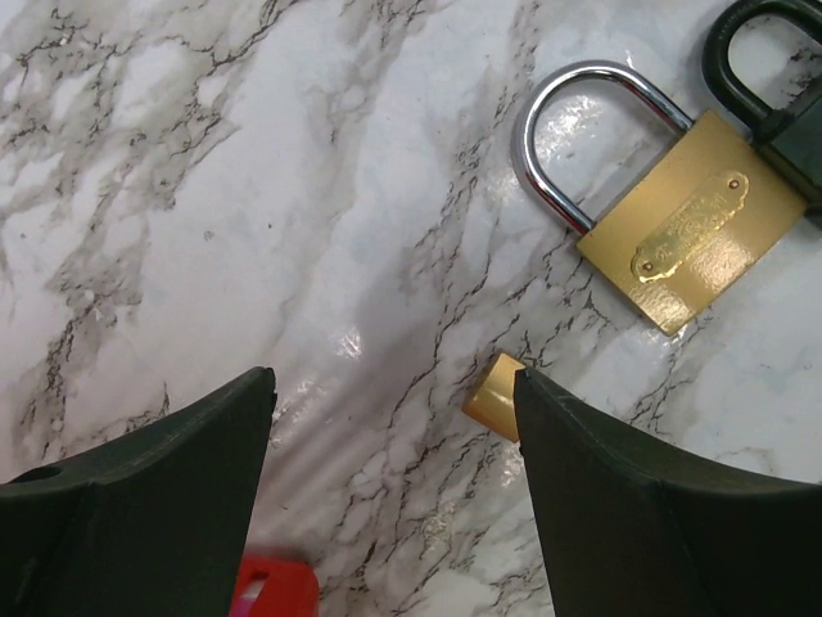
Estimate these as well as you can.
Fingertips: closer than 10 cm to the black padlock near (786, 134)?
No

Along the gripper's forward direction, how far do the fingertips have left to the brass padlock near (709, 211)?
6.0 cm

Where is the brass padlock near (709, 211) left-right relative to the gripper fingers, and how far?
Right 11.1 cm

